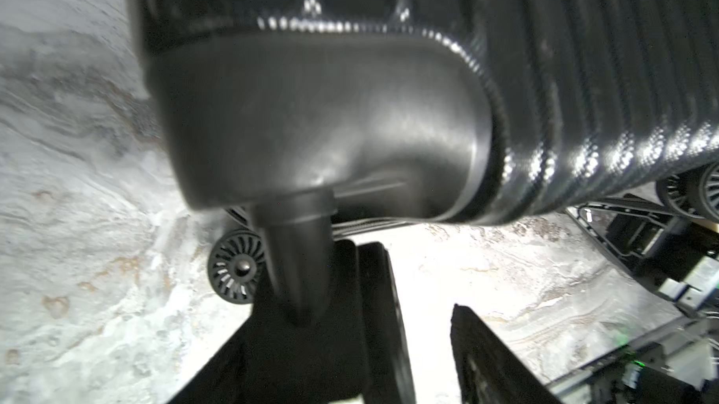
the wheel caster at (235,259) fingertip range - 151 millimeters
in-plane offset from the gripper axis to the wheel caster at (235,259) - 102 millimeters to the left / 58 millimeters down
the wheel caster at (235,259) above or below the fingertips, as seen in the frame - above
